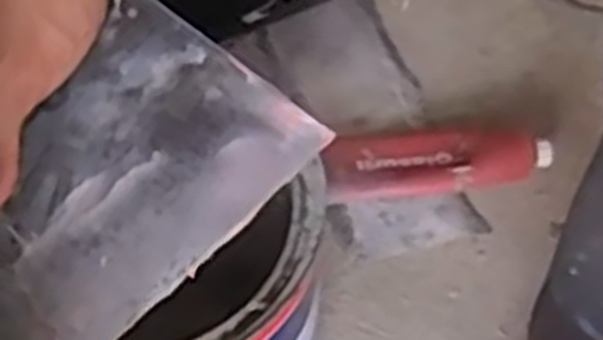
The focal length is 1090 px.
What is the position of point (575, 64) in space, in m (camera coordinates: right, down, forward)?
(0.191, -0.073, 0.757)

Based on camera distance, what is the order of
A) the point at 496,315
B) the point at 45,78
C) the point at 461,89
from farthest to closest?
the point at 461,89
the point at 496,315
the point at 45,78

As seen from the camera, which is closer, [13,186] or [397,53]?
[13,186]

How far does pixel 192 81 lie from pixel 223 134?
0.021m

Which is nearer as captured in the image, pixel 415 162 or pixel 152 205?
pixel 152 205

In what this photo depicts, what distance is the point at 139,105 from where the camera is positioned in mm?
376

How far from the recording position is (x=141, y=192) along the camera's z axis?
14.70 inches

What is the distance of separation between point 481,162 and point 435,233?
5.4cm

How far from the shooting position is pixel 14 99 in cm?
35.6

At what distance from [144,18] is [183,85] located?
28mm

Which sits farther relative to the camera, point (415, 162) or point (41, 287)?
point (415, 162)

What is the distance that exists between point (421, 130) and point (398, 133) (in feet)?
0.047

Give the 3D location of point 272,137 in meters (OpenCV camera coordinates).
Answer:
(-0.010, -0.011, 0.367)

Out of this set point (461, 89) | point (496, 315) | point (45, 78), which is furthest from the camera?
point (461, 89)

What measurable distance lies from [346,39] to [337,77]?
0.112ft

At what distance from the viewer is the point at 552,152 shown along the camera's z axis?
69.6 cm

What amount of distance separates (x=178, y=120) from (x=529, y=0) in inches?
18.58

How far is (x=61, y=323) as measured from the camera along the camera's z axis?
373 mm

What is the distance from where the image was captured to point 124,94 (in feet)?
1.237

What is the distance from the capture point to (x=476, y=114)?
717 mm

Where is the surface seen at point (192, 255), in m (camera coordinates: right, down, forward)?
(-0.037, 0.029, 0.369)

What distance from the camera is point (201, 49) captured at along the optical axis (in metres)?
0.374

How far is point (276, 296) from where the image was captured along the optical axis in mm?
430
